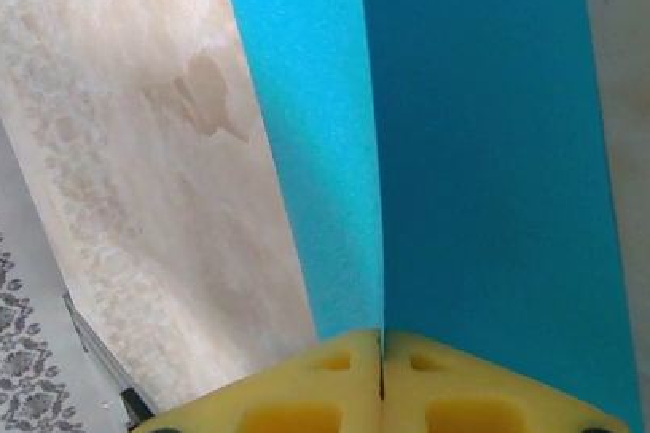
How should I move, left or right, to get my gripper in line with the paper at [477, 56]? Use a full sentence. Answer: Aligning the TCP with the paper at [477, 56] requires a shift to the right.
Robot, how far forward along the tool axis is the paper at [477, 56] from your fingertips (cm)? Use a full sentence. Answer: The fingertips would come level with the paper at [477, 56] after a forward move of 1.0 centimeters.
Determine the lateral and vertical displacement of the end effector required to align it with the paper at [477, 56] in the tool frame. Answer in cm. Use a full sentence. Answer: It's 1.3 centimeters right and 4.5 centimeters up in the gripper's frame.
